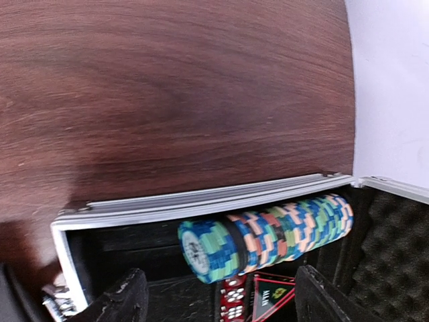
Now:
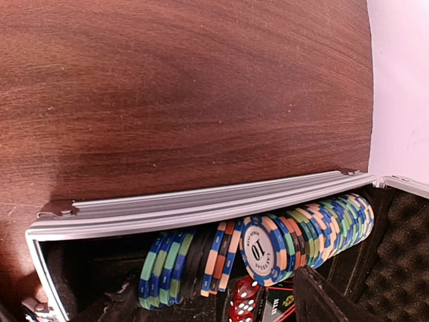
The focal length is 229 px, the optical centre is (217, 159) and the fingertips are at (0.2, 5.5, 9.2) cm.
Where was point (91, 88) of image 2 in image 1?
[101, 112]
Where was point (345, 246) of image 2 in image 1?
[323, 240]
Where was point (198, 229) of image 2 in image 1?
[190, 222]
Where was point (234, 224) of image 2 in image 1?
[220, 218]
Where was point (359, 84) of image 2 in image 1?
[339, 92]
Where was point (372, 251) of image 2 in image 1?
[355, 247]
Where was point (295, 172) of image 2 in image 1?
[277, 176]
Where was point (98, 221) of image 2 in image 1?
[110, 214]
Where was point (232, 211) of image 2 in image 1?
[217, 206]
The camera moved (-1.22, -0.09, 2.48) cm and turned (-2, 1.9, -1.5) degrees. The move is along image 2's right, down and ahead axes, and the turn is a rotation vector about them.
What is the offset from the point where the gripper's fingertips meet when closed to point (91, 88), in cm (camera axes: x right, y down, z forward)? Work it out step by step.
Match in image 1: (101, 112)
Lens distortion: too large to triangulate
Depth ≈ 8.9 cm
Right of the camera ≈ -5.7 cm
Down from the camera ≈ -3.2 cm
From the fingertips = (right, down, depth) − fingertips = (-5.7, -3.2, 8.9) − (0.2, 5.5, 9.2) = (-5.9, -8.7, -0.3) cm
If I closed now, would that point be between the fingertips? no
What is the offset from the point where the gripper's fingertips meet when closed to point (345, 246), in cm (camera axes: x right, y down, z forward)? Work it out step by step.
Match in image 1: (323, 240)
Lens distortion: too large to triangulate
Depth ≈ 12.0 cm
Right of the camera ≈ 8.0 cm
Down from the camera ≈ 5.4 cm
From the fingertips = (right, down, depth) − fingertips = (8.0, 5.4, 12.0) − (0.2, 5.5, 9.2) = (7.8, -0.1, 2.8) cm
If I closed now, would that point be between the fingertips? no
